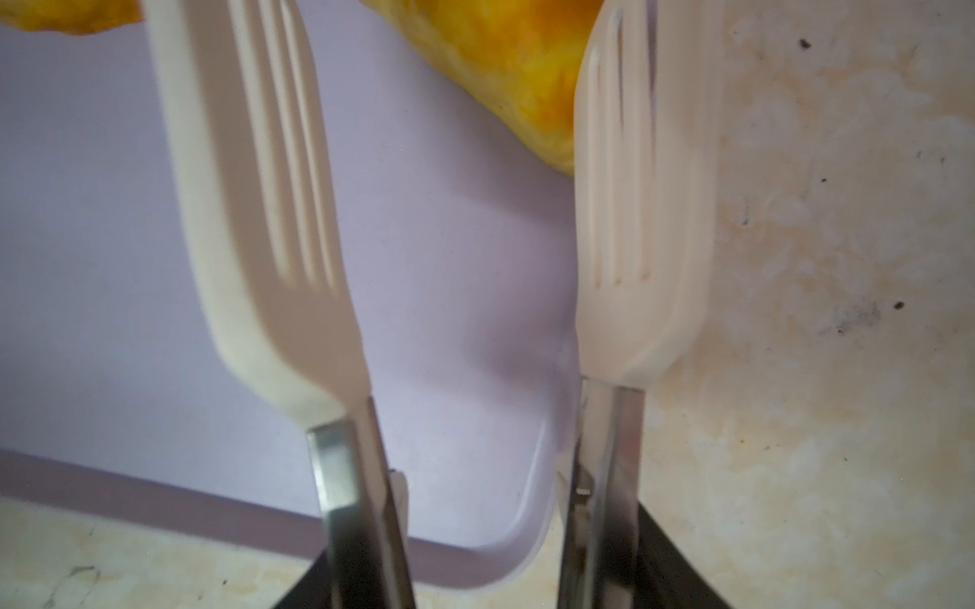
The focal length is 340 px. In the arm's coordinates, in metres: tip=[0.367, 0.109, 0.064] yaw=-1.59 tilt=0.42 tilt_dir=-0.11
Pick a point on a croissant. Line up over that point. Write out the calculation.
Croissant: at (517, 69)
Going straight down, the gripper lands at: (485, 421)
Error right in the image: about 0.009 m
Error up in the image: about 0.110 m
Image right, in the arm's axes = (cos(yaw), sin(yaw)) = (cos(-1.59), sin(-1.59)) = (-0.019, -1.000)
Image up, in the arm's axes = (-sin(yaw), cos(yaw)) = (1.000, -0.019)
Move = error right * image right + error up * image up = 0.009 * (-0.019, -1.000) + 0.110 * (1.000, -0.019) = (0.110, -0.011) m
Goal = tip + move = (0.367, 0.109) + (0.110, -0.011) = (0.477, 0.098) m
Distance to move = sqrt(0.110^2 + (-0.011)^2) = 0.111 m
Already lined up (within 0.02 m)? 0.111 >= 0.02, so no
